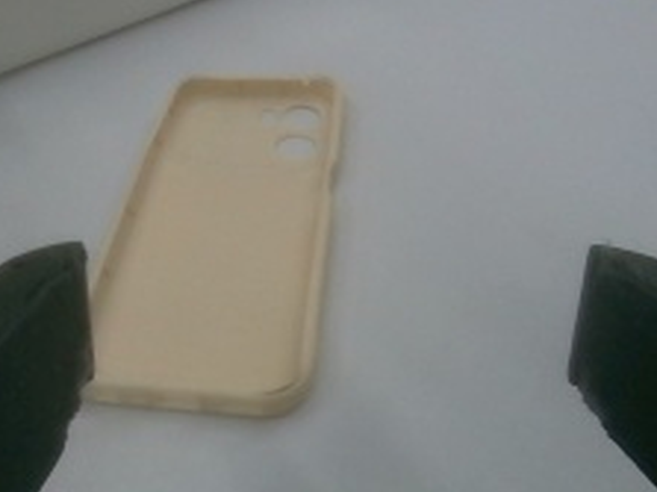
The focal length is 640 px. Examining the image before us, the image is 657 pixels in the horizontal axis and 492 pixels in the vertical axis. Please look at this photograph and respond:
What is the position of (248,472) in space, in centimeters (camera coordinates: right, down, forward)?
(-2.3, 6.6, 18.5)

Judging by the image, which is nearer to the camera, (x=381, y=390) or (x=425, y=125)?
(x=381, y=390)

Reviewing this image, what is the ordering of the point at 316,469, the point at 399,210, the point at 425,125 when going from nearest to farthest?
the point at 316,469, the point at 399,210, the point at 425,125

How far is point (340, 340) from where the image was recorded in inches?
8.49

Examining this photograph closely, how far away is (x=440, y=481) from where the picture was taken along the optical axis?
0.184m

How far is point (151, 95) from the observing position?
0.308 meters

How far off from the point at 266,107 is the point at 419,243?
0.105 meters

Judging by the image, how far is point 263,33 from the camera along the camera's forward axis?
1.122ft

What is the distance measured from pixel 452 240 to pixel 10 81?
0.240 metres

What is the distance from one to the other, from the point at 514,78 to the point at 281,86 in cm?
11.1

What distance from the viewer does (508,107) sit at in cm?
29.7

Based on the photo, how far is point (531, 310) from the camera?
22.3 cm

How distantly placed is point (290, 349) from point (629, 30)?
0.828 ft

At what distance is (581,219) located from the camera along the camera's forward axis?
0.251 meters

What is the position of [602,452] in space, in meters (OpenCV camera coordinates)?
(0.078, 0.059, 0.190)

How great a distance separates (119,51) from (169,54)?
29 millimetres

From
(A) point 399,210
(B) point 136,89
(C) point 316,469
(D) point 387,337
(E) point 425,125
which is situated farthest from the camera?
(B) point 136,89

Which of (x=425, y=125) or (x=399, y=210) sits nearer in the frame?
(x=399, y=210)

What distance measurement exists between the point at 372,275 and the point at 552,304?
61mm

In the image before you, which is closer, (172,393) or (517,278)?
(172,393)

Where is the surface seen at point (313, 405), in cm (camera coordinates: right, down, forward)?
(-0.5, 4.9, 20.0)

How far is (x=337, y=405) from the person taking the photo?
7.87 inches

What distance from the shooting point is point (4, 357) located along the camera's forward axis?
6.9 centimetres
